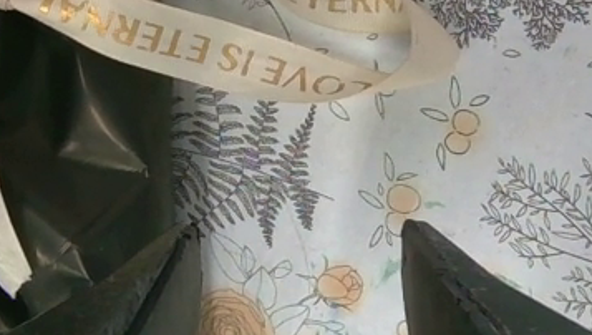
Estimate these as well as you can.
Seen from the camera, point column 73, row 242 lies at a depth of 0.25 metres.
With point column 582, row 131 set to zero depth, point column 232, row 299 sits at 0.07 metres.
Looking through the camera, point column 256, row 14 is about 0.28 metres away.
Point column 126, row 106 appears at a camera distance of 0.26 metres.
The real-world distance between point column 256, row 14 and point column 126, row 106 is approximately 0.06 metres.
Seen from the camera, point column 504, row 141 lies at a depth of 0.25 metres.
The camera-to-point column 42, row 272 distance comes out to 0.26 metres.
